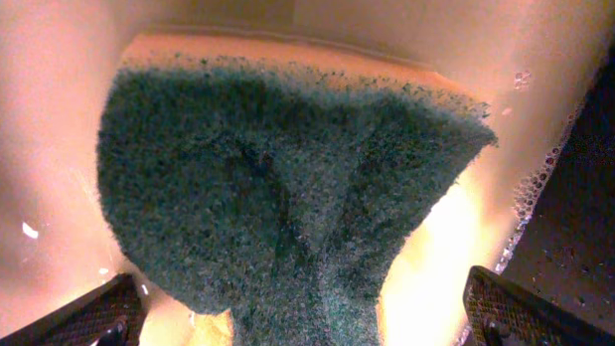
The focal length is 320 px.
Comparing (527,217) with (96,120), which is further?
(527,217)

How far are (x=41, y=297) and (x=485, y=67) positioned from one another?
138mm

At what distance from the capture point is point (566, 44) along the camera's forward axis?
3.49 inches

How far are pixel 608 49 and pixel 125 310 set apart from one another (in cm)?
15.2

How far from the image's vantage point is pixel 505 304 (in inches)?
2.96

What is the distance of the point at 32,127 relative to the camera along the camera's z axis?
0.071 metres

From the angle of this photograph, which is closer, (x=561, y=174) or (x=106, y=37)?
(x=106, y=37)

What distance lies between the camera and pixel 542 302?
0.228ft

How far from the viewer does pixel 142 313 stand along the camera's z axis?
0.312 ft

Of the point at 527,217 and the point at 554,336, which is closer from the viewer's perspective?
the point at 554,336

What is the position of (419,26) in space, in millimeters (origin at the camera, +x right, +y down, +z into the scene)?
(28, -36, 79)

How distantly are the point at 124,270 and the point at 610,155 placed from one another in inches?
5.69

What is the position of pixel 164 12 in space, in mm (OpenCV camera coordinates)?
(-30, -33, 66)

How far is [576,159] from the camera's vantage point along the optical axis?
0.324 ft

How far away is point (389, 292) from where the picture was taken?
119mm

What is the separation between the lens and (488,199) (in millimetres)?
108

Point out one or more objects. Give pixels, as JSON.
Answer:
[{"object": "green sponge", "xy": [286, 191]}]
